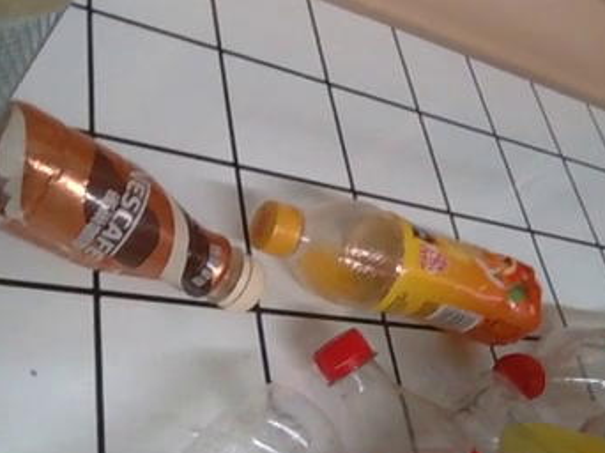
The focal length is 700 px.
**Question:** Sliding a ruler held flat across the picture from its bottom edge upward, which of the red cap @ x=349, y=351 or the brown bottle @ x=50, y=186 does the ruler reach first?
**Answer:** the red cap

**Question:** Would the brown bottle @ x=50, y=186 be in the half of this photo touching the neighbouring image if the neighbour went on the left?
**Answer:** yes

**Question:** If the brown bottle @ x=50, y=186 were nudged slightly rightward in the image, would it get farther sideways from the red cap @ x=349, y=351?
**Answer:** no

